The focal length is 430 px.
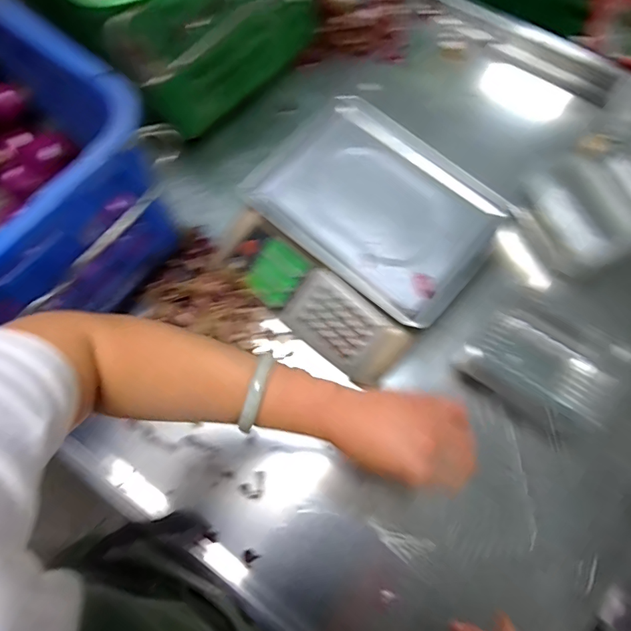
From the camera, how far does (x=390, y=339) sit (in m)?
0.624

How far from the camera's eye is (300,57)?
835 mm

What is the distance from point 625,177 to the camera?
72.7 centimetres

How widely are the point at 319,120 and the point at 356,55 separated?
0.271 metres

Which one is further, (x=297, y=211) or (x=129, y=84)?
(x=297, y=211)

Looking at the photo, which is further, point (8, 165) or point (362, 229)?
point (8, 165)

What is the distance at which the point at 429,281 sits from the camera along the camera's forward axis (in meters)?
0.608

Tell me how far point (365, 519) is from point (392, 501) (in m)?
0.048

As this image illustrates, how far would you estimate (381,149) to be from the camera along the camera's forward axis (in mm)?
674

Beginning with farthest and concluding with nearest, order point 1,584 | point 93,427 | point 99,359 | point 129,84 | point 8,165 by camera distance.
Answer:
point 8,165 → point 93,427 → point 129,84 → point 99,359 → point 1,584

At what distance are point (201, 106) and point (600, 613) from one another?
1016 mm

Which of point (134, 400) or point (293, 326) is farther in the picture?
point (293, 326)

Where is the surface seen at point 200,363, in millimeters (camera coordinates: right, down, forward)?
(-91, 38, 342)

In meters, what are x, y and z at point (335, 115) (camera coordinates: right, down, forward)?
(0.032, -0.310, 0.677)

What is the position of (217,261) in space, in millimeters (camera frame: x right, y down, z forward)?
(-158, -87, 703)

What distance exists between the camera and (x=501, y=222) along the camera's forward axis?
0.619 meters

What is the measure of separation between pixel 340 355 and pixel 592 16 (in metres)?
1.322

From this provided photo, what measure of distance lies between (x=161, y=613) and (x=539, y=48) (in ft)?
3.750

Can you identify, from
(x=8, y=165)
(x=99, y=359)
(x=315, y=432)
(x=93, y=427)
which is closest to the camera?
(x=99, y=359)

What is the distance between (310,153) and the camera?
66.2cm

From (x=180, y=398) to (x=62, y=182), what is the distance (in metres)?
0.282

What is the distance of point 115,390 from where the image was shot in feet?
1.040

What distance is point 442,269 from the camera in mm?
609
